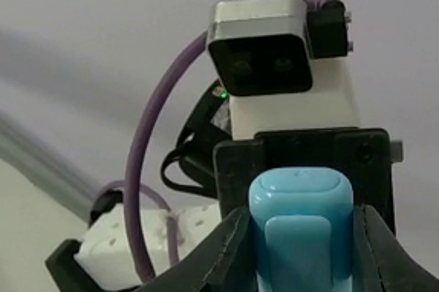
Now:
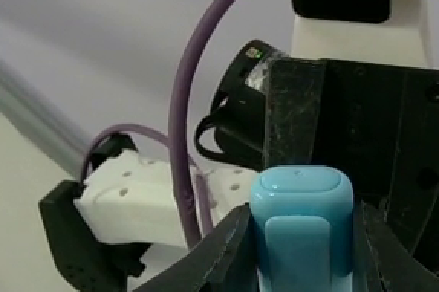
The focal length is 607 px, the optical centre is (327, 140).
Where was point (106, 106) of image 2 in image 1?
[111, 154]
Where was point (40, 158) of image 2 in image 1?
[53, 206]
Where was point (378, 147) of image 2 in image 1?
hidden
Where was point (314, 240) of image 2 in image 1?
moved
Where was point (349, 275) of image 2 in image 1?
moved
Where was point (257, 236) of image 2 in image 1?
on the gripper
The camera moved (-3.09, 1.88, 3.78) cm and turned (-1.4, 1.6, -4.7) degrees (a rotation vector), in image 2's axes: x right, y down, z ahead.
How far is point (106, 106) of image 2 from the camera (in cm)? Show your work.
In image 1: (111, 154)
Lens distortion: small
Without the rotation = (111, 154) rotated by (1.4, -1.6, 4.7) degrees = (92, 121)
Shift in y = 121 − 106 = 15 px
Pixels from centre = 121 − 140 = -19 px
Depth = (focal length × move down − pixels from centre × move ahead) ÷ shift = (607 × 1.88 − (-19) × 3.78) ÷ 15 = (1141.16 − (-71.82)) ÷ 15 = 1212.98 ÷ 15 = 80.9 cm
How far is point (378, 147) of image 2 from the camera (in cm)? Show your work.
In image 1: hidden, so can't triangulate
Depth by eye ≈ 23.6 cm
